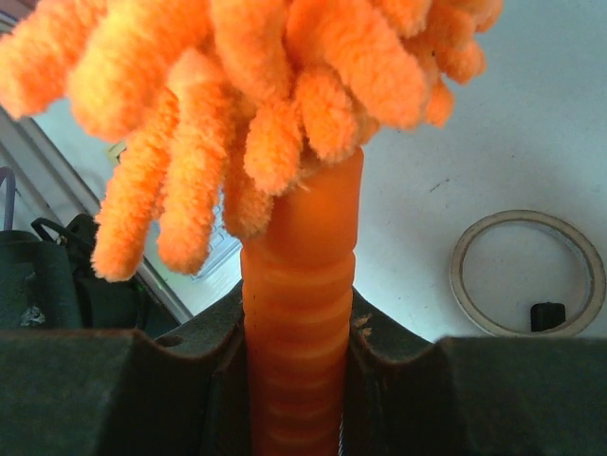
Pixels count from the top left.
Query: For the log: distance between the spot at pixel 478,431 and the spot at pixel 447,155, in centimetres?
Result: 28.6
Query: How far back from the lens is the spot at pixel 478,431, in centimetres?
Result: 3.1
Query: What distance is the spot at pixel 447,155 from the camera at, in centimetres?
Result: 29.0
Query: Tell me the distance from the viewpoint to the spot at pixel 227,133. [centimetres]
Result: 6.2
Query: Quick one: depth of the spot at pixel 242,356, in centimetres?
Result: 8.0
